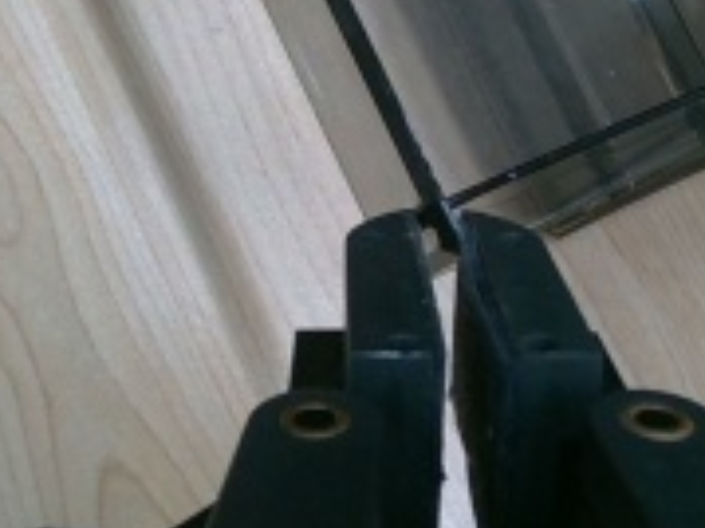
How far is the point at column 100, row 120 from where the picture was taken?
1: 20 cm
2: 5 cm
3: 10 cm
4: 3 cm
1: 20 cm
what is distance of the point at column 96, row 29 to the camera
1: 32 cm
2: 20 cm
2: 20 cm
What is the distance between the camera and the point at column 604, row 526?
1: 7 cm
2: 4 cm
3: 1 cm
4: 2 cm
1: 7 cm
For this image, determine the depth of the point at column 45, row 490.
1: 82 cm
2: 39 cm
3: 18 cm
3: 18 cm
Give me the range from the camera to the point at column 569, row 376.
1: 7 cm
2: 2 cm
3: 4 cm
1: 7 cm
